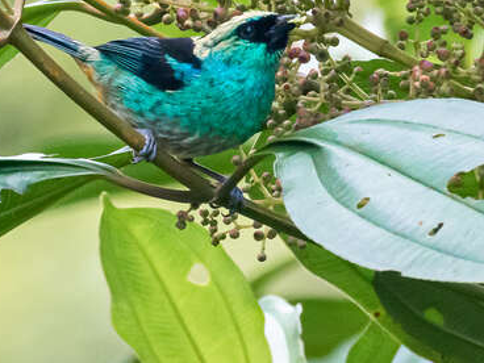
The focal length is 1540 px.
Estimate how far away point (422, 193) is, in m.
0.556
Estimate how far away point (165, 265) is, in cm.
75.8
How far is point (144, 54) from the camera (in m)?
0.800
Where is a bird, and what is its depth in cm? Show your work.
Location: (187, 82)
Opposite edges: (29, 34), (274, 82)
Apparent size = sqrt((274 - 29)^2 + (82 - 34)^2) = 250 px
Actual size ≈ 12.8 cm
Distance from the camera = focal length * actual size / apparent size = 1540 * 12.8 / 250 = 78.8 cm
